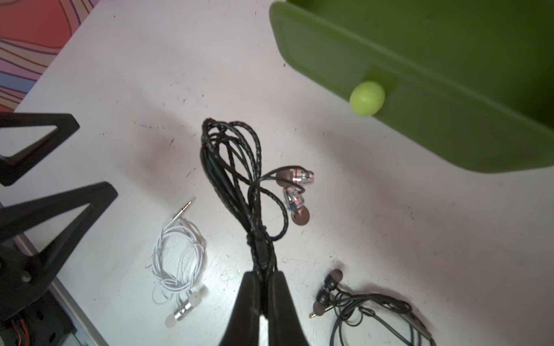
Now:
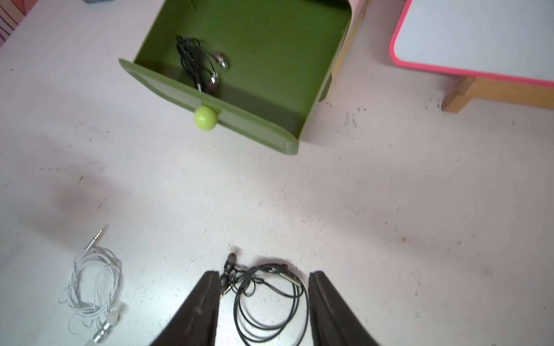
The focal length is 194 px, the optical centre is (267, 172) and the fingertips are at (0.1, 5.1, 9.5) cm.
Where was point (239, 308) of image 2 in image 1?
[339, 336]
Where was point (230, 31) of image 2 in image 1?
out of view
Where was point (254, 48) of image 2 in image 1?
[428, 14]
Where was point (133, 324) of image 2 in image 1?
[212, 311]
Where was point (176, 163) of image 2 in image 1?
[274, 145]
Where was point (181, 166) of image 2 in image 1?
[280, 150]
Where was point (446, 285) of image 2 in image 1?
out of view
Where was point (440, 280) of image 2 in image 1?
out of view
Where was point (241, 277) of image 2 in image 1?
[346, 301]
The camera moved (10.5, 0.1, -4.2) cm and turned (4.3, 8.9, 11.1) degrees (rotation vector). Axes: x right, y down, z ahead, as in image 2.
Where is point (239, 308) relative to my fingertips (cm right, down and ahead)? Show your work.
In image 1: (339, 336)
Lens distortion: small
With the camera's turn undone = (339, 336) rotated by (-4.3, -8.9, -11.1) degrees = (341, 337)
Disparity in x = 341 − 239 = 102 px
Pixels from centre = 341 − 267 = 74 px
Depth = (focal length × move right − pixels from centre × move ahead) / disparity = (194 × 10.5 − 74 × (-4.2)) / 102 = (2037 − (-310.8)) / 102 = 2347.8 / 102 = 23.0 cm
Right of the camera ≈ -3.2 cm
Down from the camera ≈ 15.0 cm
From the fingertips = (right, down, depth) − fingertips = (-3.2, 15.0, 23.0) − (0.1, 5.1, 9.5) = (-3.3, 9.9, 13.5) cm
Between the fingers? no
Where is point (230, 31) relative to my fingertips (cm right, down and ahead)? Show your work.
In image 1: out of view, so can't triangulate
Estimated depth ≈ 24.6 cm
Right of the camera ≈ -4.7 cm
Down from the camera ≈ -16.7 cm
From the fingertips = (right, down, depth) − fingertips = (-4.7, -16.7, 24.6) − (0.1, 5.1, 9.5) = (-4.8, -21.8, 15.1) cm
Between the fingers? no
